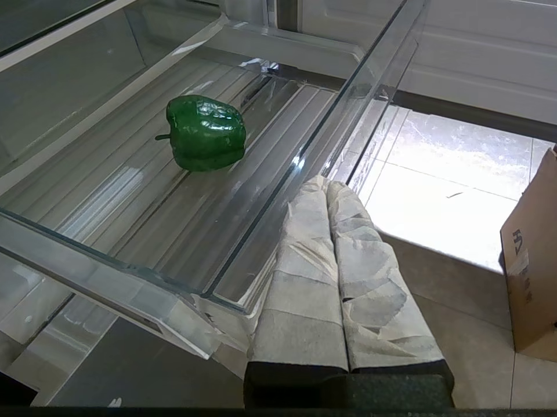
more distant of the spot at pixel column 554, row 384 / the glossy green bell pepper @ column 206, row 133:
the spot at pixel column 554, row 384
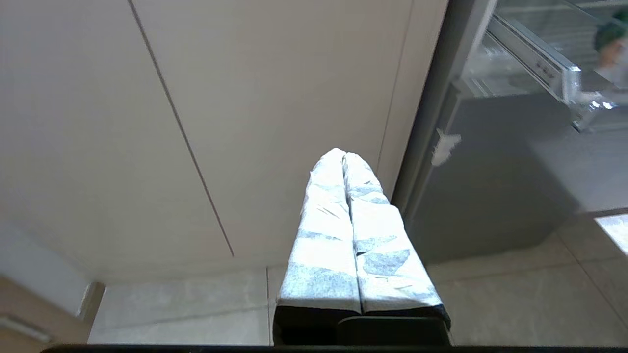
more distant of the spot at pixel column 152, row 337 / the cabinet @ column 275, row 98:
the spot at pixel column 152, row 337
